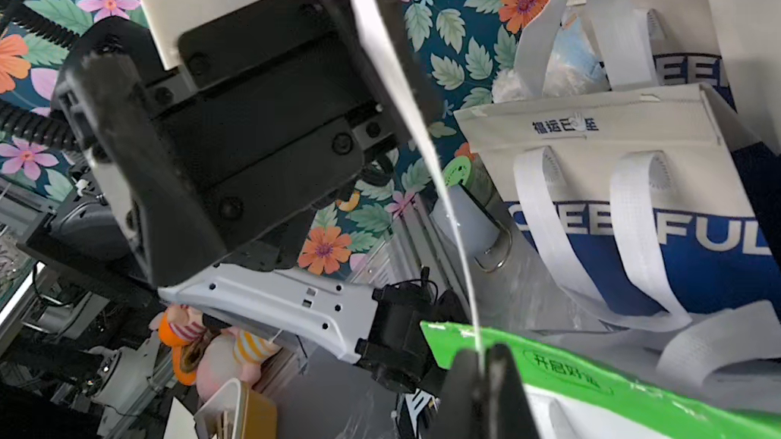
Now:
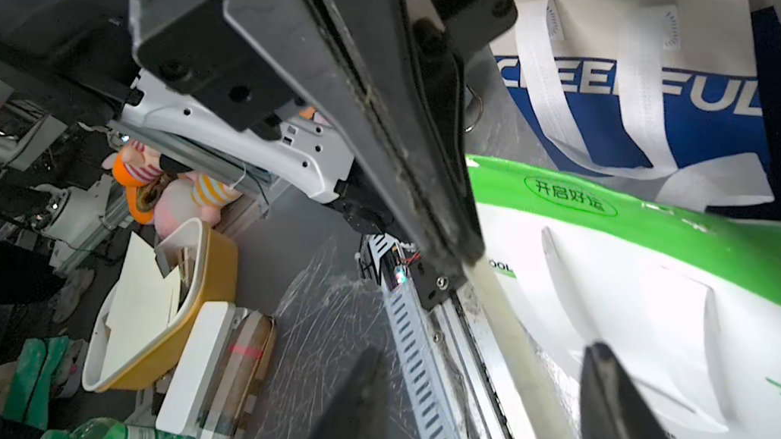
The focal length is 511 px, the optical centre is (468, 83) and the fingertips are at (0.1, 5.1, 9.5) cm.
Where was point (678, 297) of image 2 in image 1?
out of view
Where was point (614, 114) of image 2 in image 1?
[619, 262]
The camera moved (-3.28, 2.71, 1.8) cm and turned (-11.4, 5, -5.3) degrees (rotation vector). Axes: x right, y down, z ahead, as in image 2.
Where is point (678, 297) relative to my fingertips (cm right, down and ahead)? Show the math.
In image 1: out of view, so can't triangulate
Depth by eye ≈ 22.0 cm
Right of the camera ≈ 9.0 cm
Down from the camera ≈ 8.6 cm
From the fingertips = (right, down, depth) − fingertips = (9.0, 8.6, 22.0) − (0.1, 5.1, 9.5) = (8.9, 3.5, 12.5) cm
Would closing now pinch that exact spot? no
